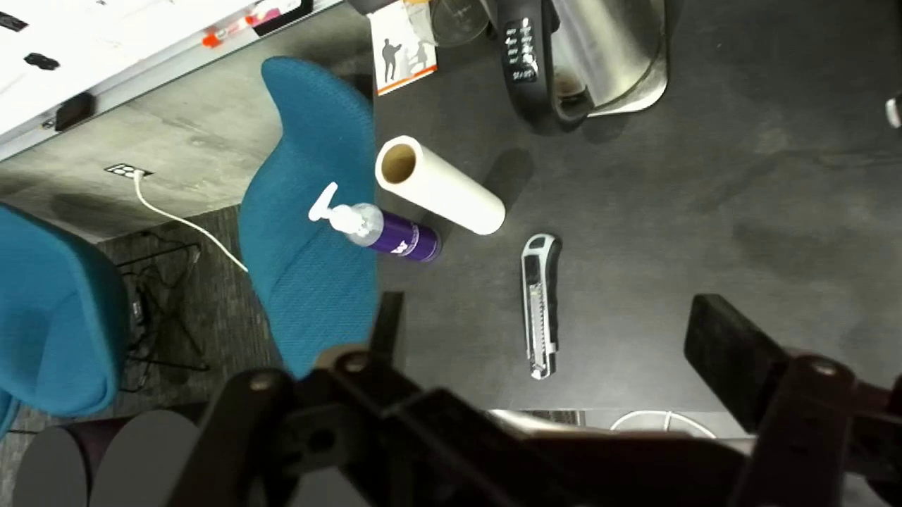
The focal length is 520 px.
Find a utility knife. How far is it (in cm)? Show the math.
Location: (540, 310)
Edges: (536, 379), (540, 233)
Apparent size = √((540 - 536)² + (379 - 233)²) = 146 px
Physical size ≈ 16.9 cm
Distance from the camera = focal length · physical size / apparent size = 520 · 16.9 / 146 = 60.2 cm
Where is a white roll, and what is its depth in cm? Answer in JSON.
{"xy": [452, 191], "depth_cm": 52.8}
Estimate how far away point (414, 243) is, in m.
0.632
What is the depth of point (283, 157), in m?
1.346
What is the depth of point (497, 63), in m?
0.692
